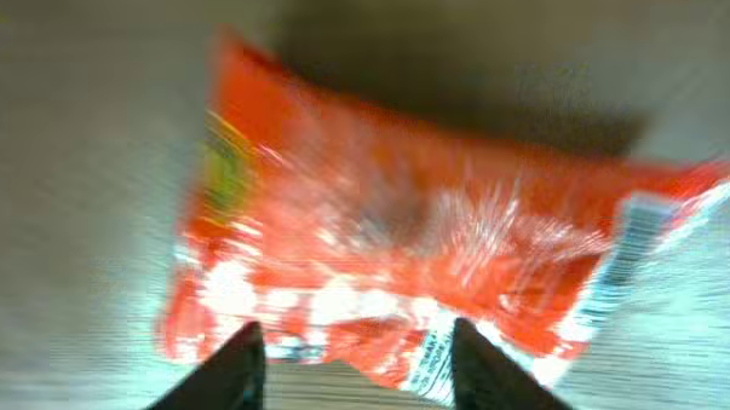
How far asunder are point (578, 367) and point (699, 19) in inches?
4.57

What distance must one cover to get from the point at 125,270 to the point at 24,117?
65 millimetres

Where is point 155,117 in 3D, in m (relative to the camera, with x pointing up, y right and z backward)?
(0.029, -0.070, -0.130)

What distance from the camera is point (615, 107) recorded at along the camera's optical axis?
0.112 meters

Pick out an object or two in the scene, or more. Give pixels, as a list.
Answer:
- red packet (420, 226)

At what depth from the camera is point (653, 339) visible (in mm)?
137

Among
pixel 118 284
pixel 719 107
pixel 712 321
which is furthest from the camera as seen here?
pixel 118 284

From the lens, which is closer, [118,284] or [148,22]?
[148,22]

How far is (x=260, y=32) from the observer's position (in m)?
0.117

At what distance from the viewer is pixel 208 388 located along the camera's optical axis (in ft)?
0.210

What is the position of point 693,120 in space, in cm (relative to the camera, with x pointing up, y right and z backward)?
(2.4, 9.3, -11.1)

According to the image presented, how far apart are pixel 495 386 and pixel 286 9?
0.109 metres

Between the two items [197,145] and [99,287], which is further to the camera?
[99,287]

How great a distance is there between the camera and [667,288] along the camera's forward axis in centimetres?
13.0

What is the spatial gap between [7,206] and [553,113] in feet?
0.653

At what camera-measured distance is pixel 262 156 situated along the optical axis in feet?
0.313

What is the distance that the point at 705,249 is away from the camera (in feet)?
0.405

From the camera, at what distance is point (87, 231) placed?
0.149 m
